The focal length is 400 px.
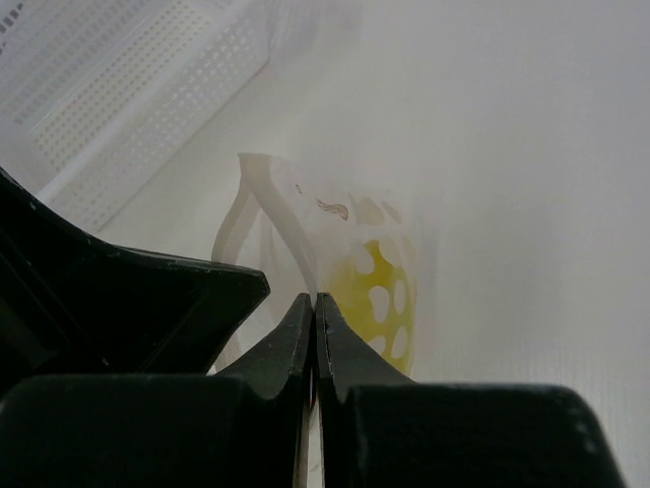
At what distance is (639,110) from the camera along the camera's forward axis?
32.4 centimetres

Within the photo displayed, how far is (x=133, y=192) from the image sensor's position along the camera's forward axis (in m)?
0.419

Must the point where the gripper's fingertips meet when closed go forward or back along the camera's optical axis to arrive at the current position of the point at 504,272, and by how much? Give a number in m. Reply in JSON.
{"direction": "forward", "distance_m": 0.162}

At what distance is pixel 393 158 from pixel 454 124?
63mm

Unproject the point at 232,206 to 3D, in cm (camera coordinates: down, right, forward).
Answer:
(-4.0, -9.1, 39.1)

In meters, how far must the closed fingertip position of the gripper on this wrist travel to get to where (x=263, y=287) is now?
0.043

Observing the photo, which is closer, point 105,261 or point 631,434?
point 105,261

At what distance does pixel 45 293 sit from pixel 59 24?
51.5cm

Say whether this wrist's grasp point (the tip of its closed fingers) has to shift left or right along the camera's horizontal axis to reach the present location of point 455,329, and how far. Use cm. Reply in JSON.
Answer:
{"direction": "right", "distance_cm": 10.5}

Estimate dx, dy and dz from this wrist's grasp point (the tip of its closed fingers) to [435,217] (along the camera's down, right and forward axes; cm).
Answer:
(-4.6, 9.7, 18.9)

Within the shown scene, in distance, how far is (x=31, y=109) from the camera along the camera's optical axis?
48.7cm

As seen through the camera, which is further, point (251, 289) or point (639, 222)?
point (639, 222)

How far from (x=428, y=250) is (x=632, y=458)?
19.2 centimetres

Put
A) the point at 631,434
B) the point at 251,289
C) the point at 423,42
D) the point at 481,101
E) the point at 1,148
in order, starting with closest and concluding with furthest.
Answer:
the point at 251,289 < the point at 631,434 < the point at 481,101 < the point at 423,42 < the point at 1,148

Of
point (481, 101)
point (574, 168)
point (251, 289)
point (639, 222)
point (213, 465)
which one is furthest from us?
point (481, 101)

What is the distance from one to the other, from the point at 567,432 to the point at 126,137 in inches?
14.82

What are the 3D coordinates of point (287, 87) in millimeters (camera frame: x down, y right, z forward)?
(-169, -39, 421)

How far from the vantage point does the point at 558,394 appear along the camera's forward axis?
0.114 feet

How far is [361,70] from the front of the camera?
0.406 m

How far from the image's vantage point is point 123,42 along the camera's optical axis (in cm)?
50.1

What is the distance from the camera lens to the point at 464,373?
0.973 ft

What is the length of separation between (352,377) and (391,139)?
32.4 centimetres

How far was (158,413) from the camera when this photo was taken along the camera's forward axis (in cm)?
3.2

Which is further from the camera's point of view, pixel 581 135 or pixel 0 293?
pixel 581 135

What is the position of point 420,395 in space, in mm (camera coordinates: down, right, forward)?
(13, 8, 34)

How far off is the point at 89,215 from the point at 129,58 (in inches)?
8.96

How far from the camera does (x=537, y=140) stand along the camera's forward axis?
33.7cm
